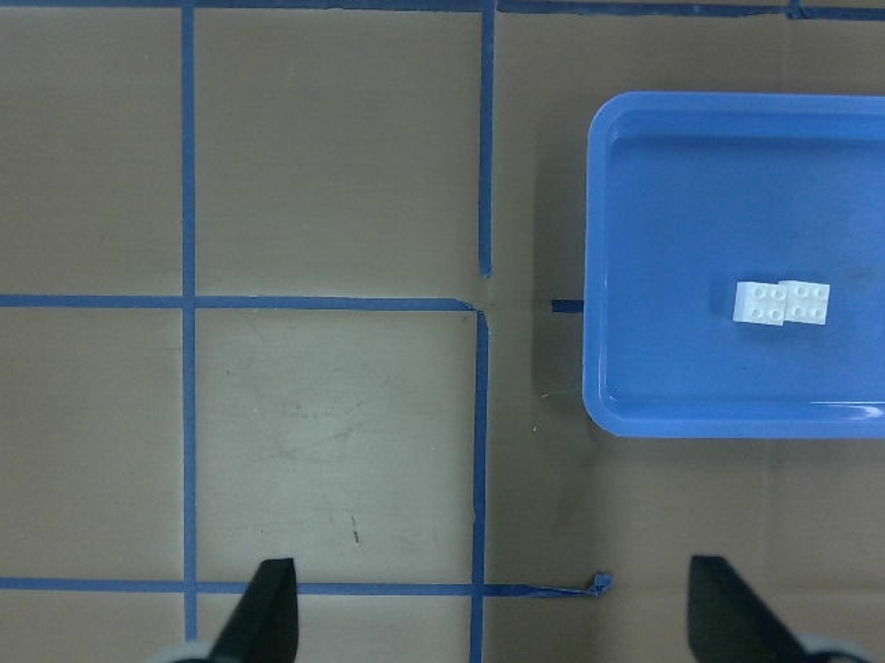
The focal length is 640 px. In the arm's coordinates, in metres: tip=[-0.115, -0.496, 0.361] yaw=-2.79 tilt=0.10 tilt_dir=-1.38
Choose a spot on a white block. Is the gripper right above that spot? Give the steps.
White block: pixel (761, 303)
Where the gripper would land: (458, 398)
Gap right in the picture ≈ 0.239 m
Gap up in the picture ≈ 0.073 m
Picture right, in the arm's axes = (cos(yaw), sin(yaw)) = (cos(-2.79), sin(-2.79)) = (-0.939, -0.344)
Picture up, in the arm's axes = (-sin(yaw), cos(yaw)) = (0.344, -0.939)
Move = gap right · picture right + gap up · picture up = 0.239 · (-0.939, -0.344) + 0.073 · (0.344, -0.939) = (-0.199, -0.151) m
Target = tip + move = (-0.115, -0.496) + (-0.199, -0.151) = (-0.314, -0.647) m
Length of the move = √((-0.199)² + (-0.151)²) = 0.250 m
Lined up (within 0.02 m)? 0.250 ≥ 0.02, so no
